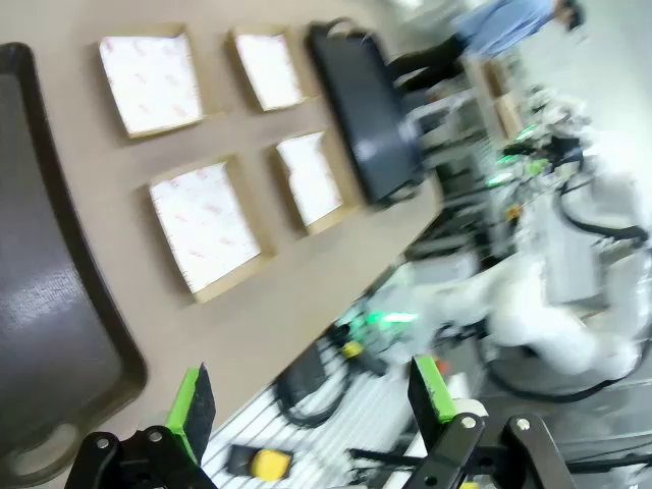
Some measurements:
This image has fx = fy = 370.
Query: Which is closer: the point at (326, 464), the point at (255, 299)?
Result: point at (255, 299)
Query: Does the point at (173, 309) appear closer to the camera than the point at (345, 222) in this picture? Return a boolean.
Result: true
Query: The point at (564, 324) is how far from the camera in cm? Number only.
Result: 66.8
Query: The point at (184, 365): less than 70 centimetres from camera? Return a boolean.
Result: true
